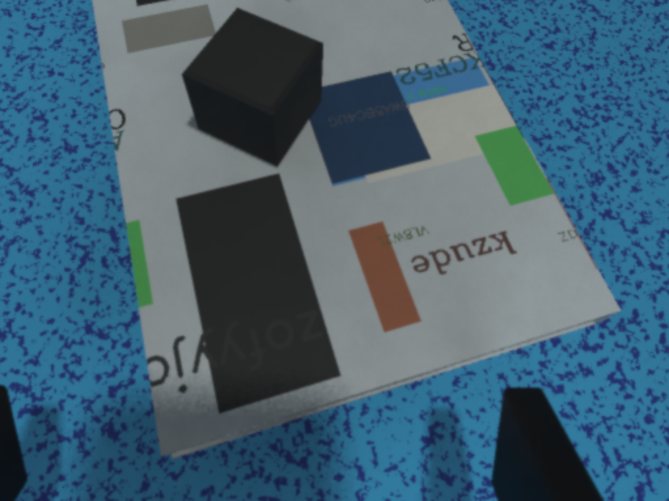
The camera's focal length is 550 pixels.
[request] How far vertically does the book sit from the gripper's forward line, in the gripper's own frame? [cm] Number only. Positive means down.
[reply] -2.3
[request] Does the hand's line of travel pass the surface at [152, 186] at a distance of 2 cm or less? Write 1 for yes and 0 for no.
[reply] 0
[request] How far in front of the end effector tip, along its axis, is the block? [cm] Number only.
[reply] 5.7
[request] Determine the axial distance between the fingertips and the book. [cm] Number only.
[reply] 6.1
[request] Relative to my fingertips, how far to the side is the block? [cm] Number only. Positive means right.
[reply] -0.5
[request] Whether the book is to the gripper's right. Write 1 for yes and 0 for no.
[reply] 1
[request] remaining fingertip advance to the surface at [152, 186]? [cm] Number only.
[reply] 6.4
